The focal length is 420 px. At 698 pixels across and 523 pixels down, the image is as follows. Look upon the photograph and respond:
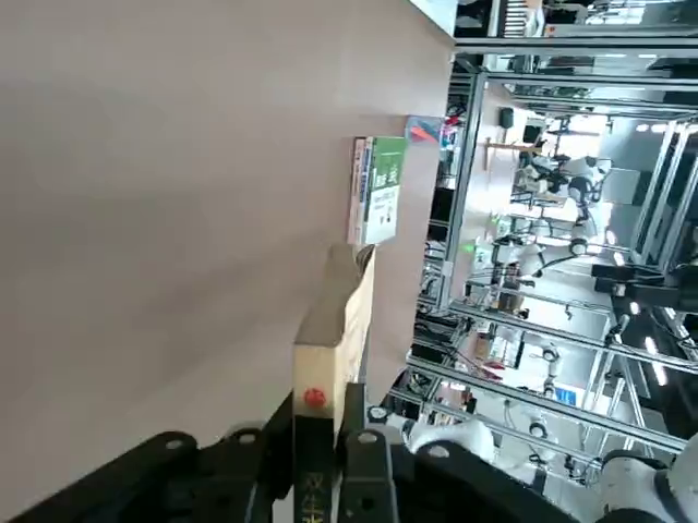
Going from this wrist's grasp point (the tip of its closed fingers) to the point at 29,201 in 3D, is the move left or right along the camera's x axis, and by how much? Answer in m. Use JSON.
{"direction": "left", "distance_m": 0.258}

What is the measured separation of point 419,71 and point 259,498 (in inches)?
47.14

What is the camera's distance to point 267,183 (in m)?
0.64

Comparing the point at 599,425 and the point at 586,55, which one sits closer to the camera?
the point at 586,55

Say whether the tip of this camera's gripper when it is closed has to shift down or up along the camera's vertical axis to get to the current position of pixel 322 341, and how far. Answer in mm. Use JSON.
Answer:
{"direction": "up", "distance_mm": 32}

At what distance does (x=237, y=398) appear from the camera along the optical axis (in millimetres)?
680

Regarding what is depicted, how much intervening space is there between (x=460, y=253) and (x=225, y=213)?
6.193 ft

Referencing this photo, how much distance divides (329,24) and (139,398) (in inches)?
24.63

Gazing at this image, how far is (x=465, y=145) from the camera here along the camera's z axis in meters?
2.05

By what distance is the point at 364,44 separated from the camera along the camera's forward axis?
0.81 meters

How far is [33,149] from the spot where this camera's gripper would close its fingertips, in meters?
0.34

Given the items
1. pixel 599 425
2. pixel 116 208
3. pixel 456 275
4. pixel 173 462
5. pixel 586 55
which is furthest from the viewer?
pixel 456 275

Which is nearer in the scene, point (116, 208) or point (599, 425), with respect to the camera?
point (116, 208)

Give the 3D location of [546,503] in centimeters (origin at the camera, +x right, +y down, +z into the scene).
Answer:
(4.0, 4.8, 8.5)

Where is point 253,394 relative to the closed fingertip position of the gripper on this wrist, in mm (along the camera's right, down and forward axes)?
(-158, 168, 566)

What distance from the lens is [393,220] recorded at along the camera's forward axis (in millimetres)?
1044

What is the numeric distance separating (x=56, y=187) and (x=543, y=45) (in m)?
1.31

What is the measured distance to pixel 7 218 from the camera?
1.103ft

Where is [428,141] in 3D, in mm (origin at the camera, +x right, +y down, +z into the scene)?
(204, -335, 1118)

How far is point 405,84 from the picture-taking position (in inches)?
41.35

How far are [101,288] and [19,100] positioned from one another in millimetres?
180

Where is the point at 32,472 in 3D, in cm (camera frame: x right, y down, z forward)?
(-30.3, 19.5, 40.0)

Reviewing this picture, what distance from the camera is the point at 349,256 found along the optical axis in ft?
0.51

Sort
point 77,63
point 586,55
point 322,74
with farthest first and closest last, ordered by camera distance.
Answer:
point 586,55 → point 322,74 → point 77,63

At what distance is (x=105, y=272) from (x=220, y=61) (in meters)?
0.28

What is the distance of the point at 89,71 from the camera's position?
368mm

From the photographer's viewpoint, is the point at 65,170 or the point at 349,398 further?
the point at 65,170
